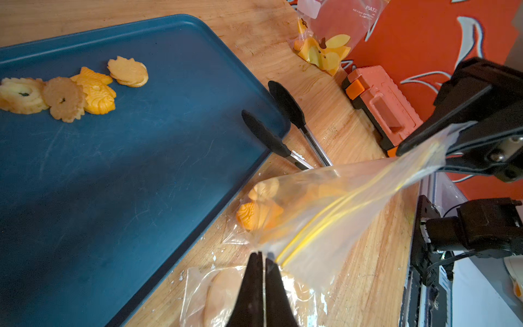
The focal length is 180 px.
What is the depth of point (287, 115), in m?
0.341
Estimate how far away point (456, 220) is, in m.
0.377
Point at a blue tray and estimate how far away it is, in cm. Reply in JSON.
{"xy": [118, 184], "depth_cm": 19.2}
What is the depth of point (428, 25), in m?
0.471
